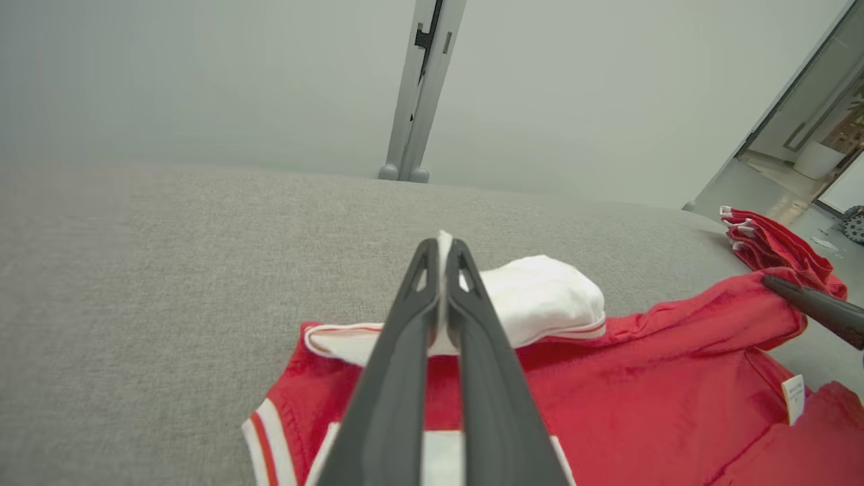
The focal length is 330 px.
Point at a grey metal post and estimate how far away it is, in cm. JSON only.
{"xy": [419, 87], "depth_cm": 61.0}
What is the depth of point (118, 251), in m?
0.206
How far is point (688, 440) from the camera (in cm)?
20.0
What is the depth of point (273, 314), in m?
0.198
